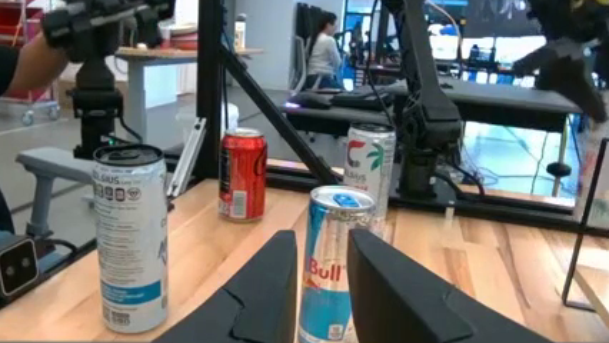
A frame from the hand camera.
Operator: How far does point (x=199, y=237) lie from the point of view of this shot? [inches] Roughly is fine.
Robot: 22in
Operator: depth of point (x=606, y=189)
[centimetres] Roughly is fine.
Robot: 50cm
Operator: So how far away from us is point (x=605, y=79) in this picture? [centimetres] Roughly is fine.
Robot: 54cm
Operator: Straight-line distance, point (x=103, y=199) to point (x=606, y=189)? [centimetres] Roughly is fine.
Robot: 49cm
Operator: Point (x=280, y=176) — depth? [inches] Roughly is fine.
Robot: 31in
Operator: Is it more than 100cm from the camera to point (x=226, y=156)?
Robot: nope
